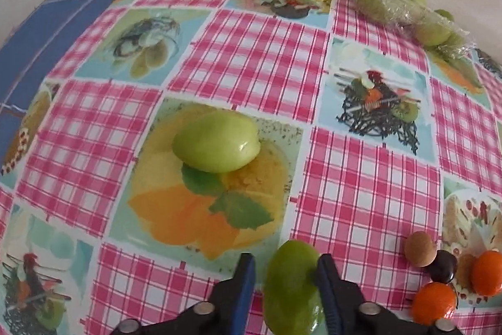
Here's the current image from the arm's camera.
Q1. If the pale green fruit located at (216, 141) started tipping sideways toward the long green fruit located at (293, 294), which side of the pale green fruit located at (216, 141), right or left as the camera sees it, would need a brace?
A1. right

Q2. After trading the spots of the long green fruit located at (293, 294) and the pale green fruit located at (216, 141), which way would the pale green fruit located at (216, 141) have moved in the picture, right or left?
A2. right

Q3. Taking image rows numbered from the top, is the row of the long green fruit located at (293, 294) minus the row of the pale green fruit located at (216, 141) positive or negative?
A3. positive

